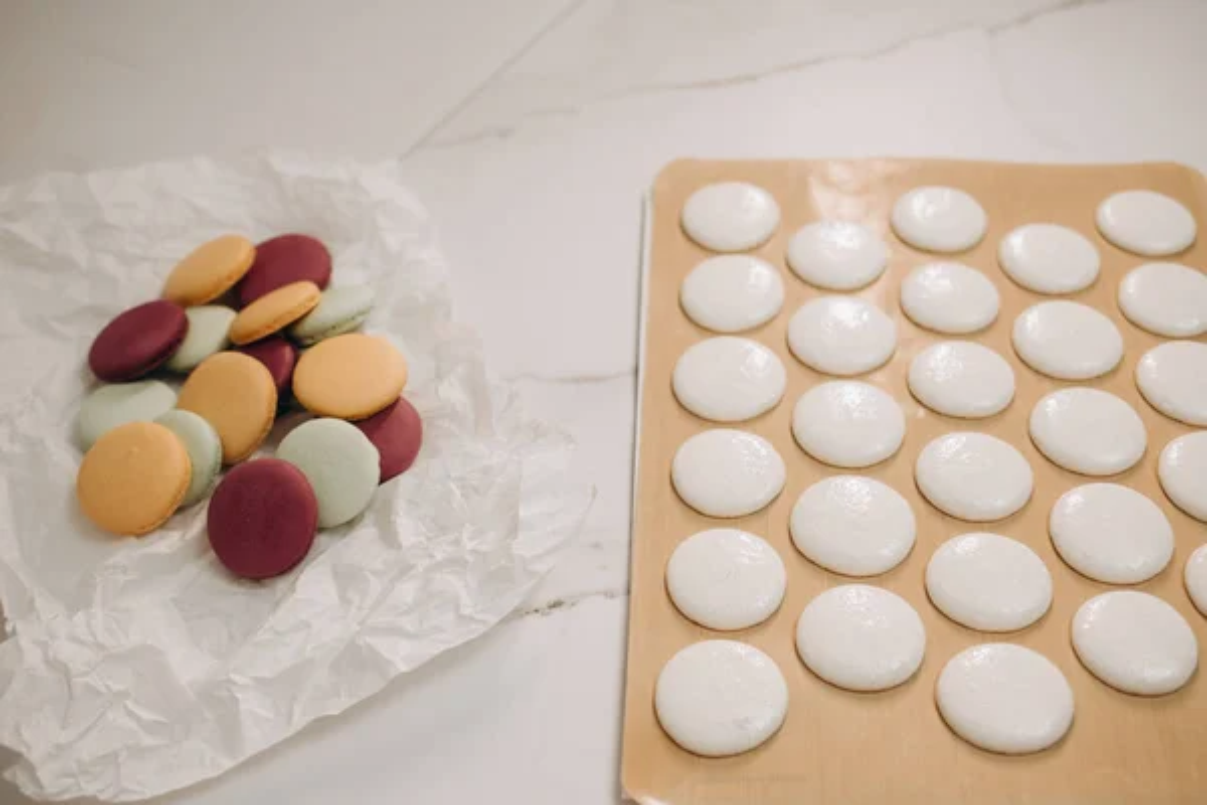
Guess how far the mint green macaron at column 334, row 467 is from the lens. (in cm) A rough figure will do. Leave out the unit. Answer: 64
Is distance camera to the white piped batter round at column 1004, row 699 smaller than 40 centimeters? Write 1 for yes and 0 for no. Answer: 0
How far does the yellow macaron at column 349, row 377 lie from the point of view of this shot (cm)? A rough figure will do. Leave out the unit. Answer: 66
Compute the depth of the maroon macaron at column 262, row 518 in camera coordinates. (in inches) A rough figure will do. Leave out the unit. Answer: 24
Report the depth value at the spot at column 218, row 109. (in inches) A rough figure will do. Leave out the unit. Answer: 32
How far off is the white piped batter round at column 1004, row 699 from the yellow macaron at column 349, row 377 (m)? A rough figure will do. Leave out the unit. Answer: 0.27
